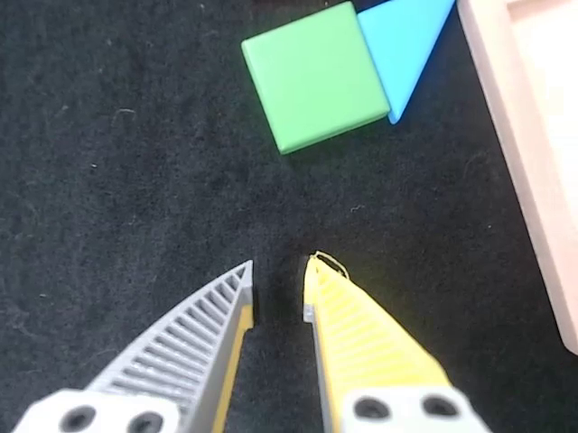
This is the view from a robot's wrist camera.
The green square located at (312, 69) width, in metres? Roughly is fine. 0.03 metres.
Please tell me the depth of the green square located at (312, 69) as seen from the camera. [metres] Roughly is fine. 0.12 metres.
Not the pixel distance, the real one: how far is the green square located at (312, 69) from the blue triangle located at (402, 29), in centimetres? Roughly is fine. 3 centimetres.
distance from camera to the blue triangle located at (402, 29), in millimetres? 118 millimetres.
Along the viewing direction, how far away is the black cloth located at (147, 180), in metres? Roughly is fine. 0.13 metres.
